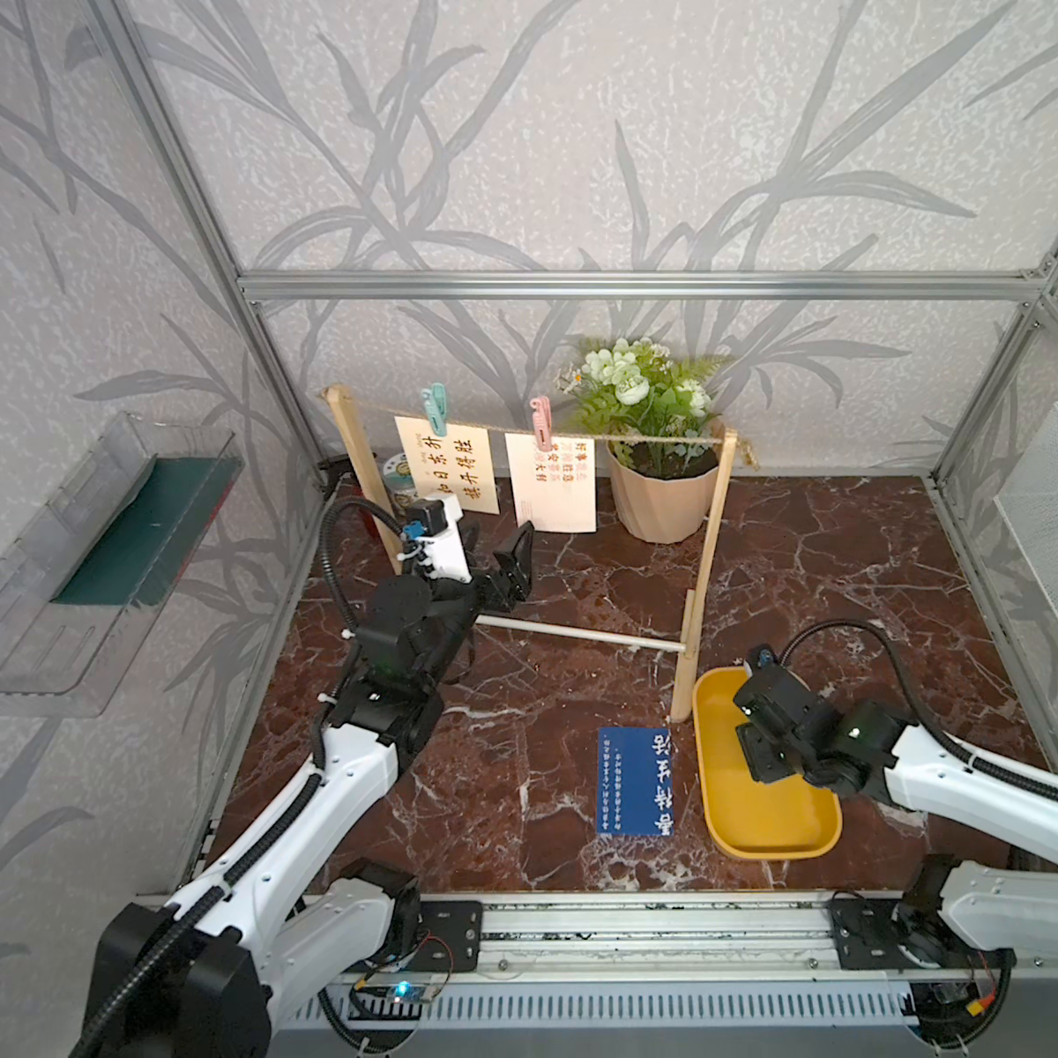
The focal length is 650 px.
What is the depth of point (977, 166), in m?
0.86
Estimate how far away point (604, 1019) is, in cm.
70.4
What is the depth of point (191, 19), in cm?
73.1
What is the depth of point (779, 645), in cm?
99.6
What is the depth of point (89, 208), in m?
0.71
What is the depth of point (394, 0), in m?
0.72
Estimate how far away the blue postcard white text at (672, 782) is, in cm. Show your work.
True span ≈ 13.6 cm
Endpoints: (671, 728), (674, 835)
Span in the image = √((674 − 671)² + (835 − 728)²) = 107 px
Distance from the camera = focal length × true span / span in the image = 650 × 13.6 / 107 = 82.6 cm
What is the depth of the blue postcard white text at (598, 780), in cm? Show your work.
True span ≈ 13.6 cm
Endpoints: (597, 834), (598, 727)
Span in the image = √((598 − 597)² + (834 − 727)²) = 107 px
Distance from the camera = focal length × true span / span in the image = 650 × 13.6 / 107 = 82.6 cm
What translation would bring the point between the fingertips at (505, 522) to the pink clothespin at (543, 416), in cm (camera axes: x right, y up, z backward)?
5.4, 10.2, 11.2
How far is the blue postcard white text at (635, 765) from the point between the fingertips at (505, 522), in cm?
38.6
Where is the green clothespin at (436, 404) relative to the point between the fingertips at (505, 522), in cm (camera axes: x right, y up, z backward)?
-5.4, 11.7, 9.9
